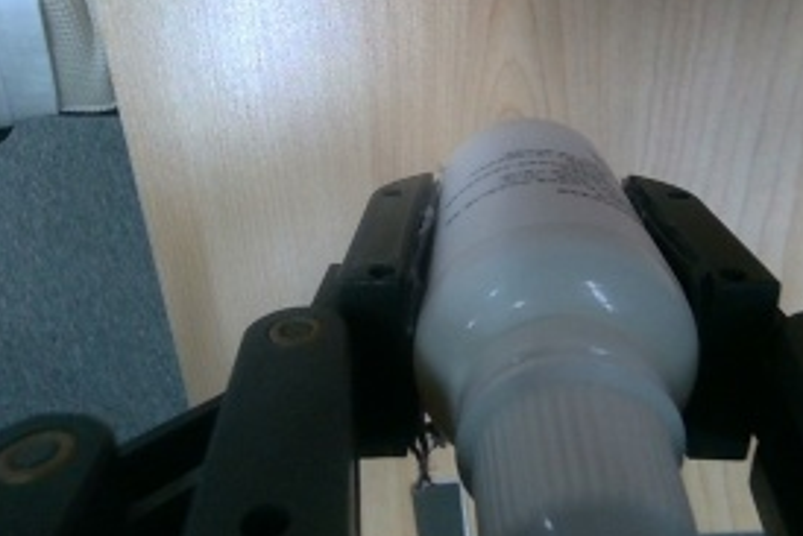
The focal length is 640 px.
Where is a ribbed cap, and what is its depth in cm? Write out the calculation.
Pixel: (572, 455)
Opposite edges: (464, 465), (678, 465)
Size in pixels = 678 - 464 = 214 px
Actual size ≈ 2.0 cm
Depth = focal length * actual size / size in pixels = 640 * 2.0 / 214 = 6.0 cm
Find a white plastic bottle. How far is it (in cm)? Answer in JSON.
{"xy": [555, 341], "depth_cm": 6.4}
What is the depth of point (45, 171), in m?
0.824
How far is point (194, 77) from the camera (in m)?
0.200
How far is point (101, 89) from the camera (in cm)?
27.8
